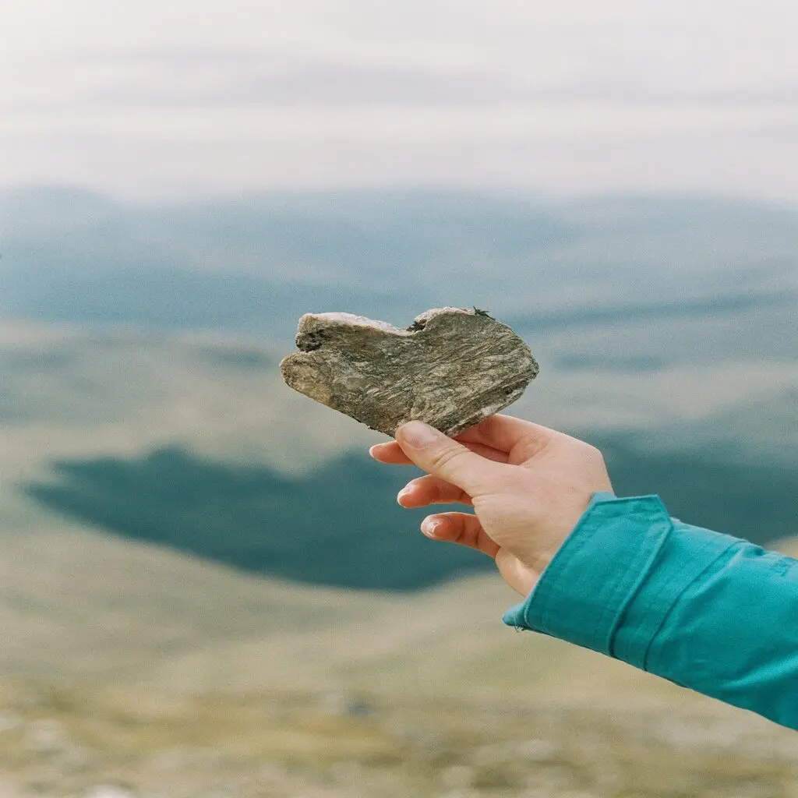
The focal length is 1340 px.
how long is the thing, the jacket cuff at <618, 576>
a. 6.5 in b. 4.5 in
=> b
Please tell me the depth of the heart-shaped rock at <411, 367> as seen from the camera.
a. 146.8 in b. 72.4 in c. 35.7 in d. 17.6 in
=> c
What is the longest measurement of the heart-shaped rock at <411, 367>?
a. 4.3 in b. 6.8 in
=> b
